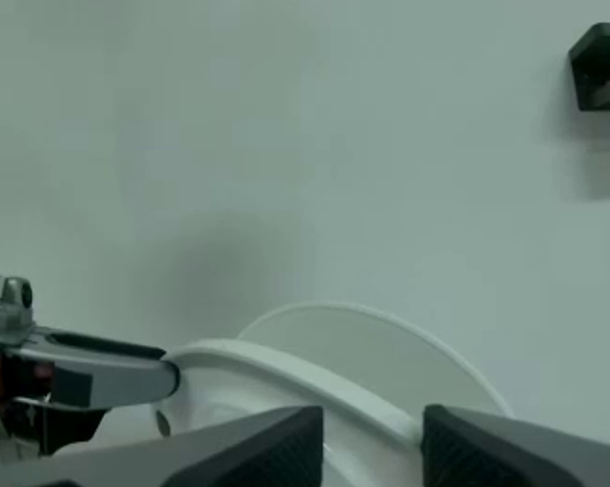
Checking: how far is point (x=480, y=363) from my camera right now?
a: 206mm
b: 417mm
b
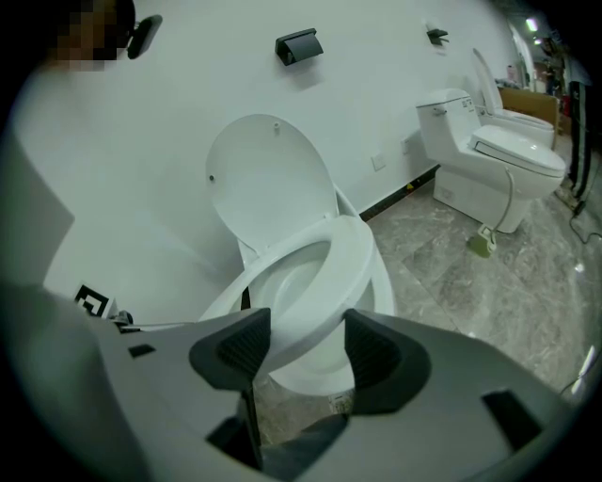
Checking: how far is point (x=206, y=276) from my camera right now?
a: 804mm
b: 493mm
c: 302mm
a
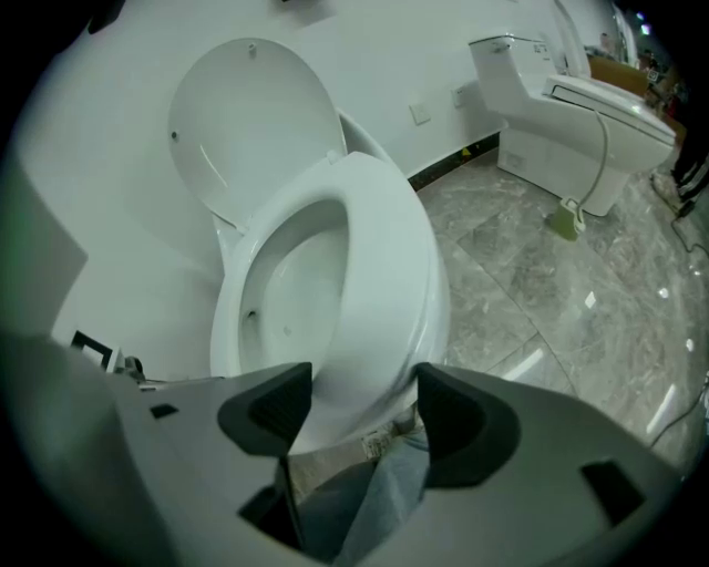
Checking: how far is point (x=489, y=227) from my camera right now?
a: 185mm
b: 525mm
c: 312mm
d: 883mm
b
